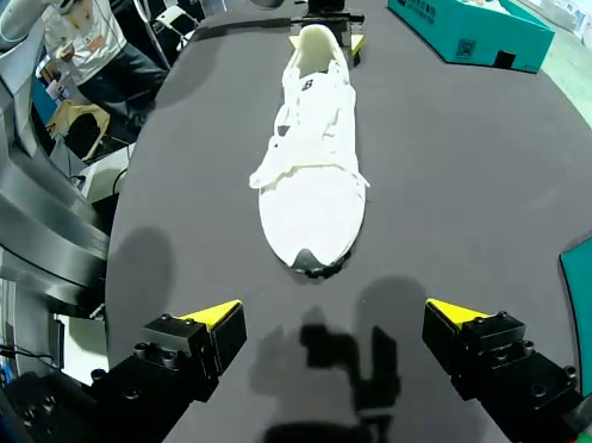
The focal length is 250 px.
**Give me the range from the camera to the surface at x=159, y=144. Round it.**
It's roughly 38 centimetres from the lens.

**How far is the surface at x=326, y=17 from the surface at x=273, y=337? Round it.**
It comes to 50 centimetres.

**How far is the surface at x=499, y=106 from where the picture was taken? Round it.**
About 29 centimetres from the camera.

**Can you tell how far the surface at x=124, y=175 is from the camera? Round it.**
It's about 69 centimetres away.

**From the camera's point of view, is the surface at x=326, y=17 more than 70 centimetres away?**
No

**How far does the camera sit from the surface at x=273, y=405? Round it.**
About 20 centimetres from the camera.

